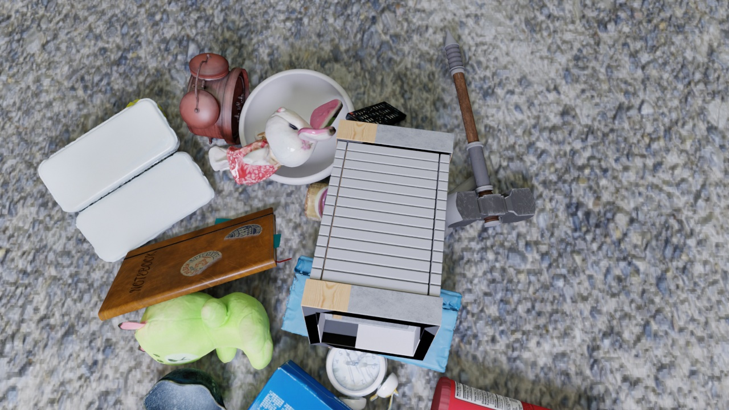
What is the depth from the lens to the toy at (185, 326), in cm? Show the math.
Opposite edges: (118, 326), (270, 332)
Physical size across the view ≈ 20.9 cm
Size in pixels = √((270 − 118)² + (332 − 326)²) = 152 px
Focal length ≈ 520 px
Depth = focal length × physical size / size in pixels = 520 × 20.9 / 152 = 71.5 cm
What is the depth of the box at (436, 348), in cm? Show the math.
Opposite edges: (289, 293), (453, 333)
Physical size across the view ≈ 23.7 cm
Size in pixels = √((453 − 289)² + (333 − 293)²) = 169 px
Depth = focal length × physical size / size in pixels = 520 × 23.7 / 169 = 72.9 cm
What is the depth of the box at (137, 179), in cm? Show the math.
Opposite edges: (63, 211), (177, 135)
Physical size across the view ≈ 20.8 cm
Size in pixels = √((177 − 63)² + (211 − 135)²) = 137 px
Depth = focal length × physical size / size in pixels = 520 × 20.8 / 137 = 78.9 cm
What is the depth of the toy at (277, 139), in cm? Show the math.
Opposite edges: (217, 171), (340, 100)
Physical size across the view ≈ 19.4 cm
Size in pixels = √((340 − 217)² + (171 − 100)²) = 142 px
Depth = focal length × physical size / size in pixels = 520 × 19.4 / 142 = 71.0 cm
